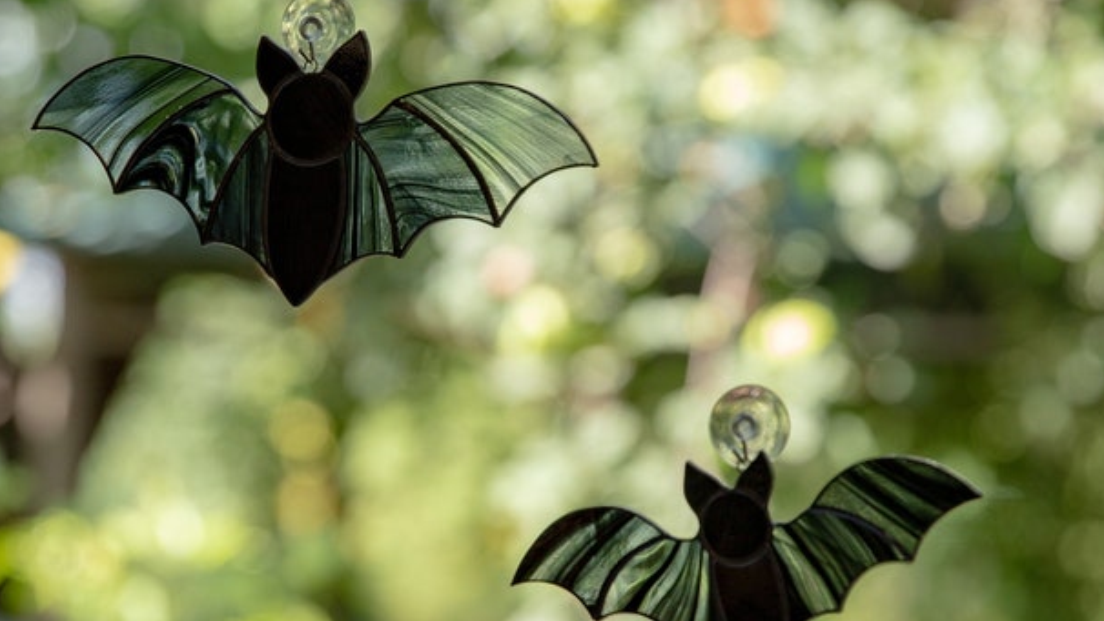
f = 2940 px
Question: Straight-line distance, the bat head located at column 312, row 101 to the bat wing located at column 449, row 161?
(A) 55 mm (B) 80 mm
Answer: A

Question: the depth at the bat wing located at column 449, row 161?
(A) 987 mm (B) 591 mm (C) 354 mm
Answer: A

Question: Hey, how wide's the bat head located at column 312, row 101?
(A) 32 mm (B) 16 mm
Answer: A

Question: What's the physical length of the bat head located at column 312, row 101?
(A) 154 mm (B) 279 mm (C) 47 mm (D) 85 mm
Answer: C

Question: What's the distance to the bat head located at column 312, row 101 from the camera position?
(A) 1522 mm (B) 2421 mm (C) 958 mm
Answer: C

